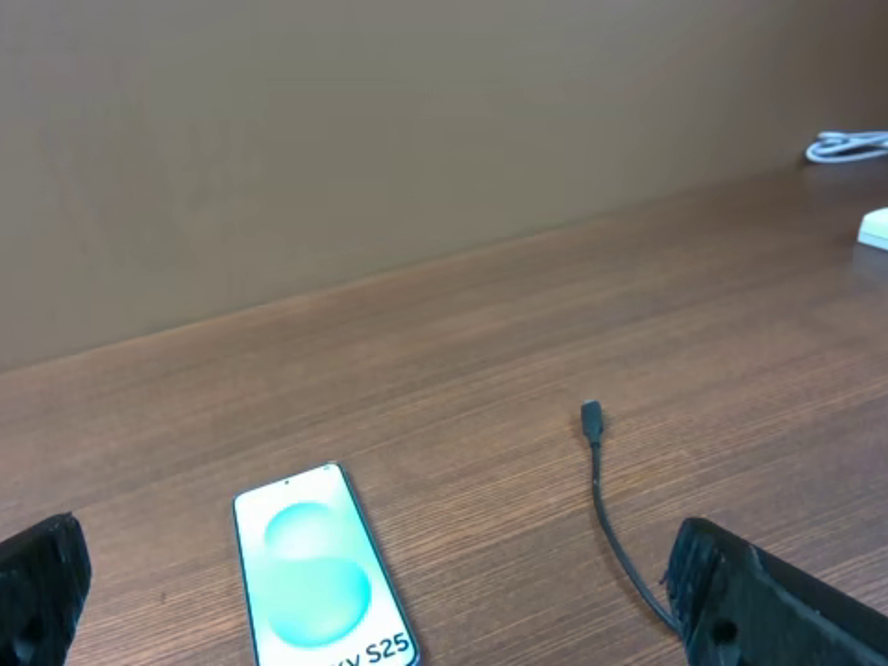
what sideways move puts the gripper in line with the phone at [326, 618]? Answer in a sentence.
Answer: The sideways correction needed to align the end effector with the phone is 2.8 centimetres left.
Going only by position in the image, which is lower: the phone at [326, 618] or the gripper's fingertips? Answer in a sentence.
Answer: The phone at [326, 618] is lower in the image.
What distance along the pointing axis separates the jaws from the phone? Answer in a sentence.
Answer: Depth-wise, along the approach, the phone lies in front of the fingers by 12.2 centimetres.
